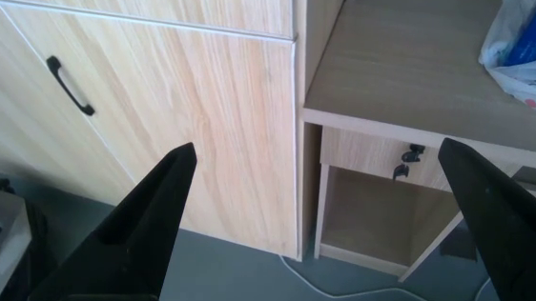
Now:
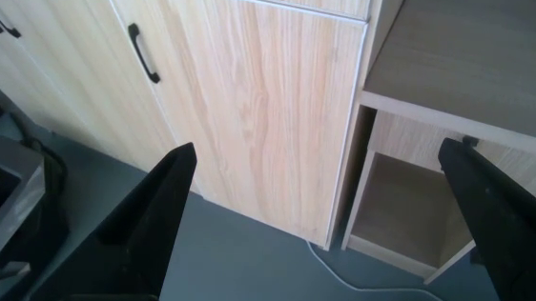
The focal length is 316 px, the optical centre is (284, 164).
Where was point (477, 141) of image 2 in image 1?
[423, 148]
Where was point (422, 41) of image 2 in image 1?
[360, 49]
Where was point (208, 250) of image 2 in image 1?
[177, 278]
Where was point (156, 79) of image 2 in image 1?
[90, 111]
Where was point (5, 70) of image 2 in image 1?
out of view
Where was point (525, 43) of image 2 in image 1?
[460, 43]
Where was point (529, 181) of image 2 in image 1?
hidden
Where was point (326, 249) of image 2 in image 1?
[299, 260]
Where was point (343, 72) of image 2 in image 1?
[280, 92]
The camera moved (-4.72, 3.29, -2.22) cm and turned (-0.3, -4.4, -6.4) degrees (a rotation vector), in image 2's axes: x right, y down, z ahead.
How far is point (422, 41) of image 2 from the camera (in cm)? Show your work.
Match in image 1: (360, 49)
Lens distortion: small
With the camera's turn undone = (360, 49) rotated by (0.3, 4.4, 6.4) degrees = (399, 55)
Disparity in x = 399 − 422 = -23 px
Pixels from centre = 399 − 284 = 115 px
Depth = (focal length × move right − pixels from centre × move ahead) / disparity = (316 × (-4.72) − 115 × (-2.22)) / (-23) = (-1491.52 − (-255.3)) / (-23) = -1236.22 / (-23) = 53.7 cm
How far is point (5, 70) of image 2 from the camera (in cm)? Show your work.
Match in image 1: out of view, so can't triangulate
Estimated depth ≈ 101.4 cm
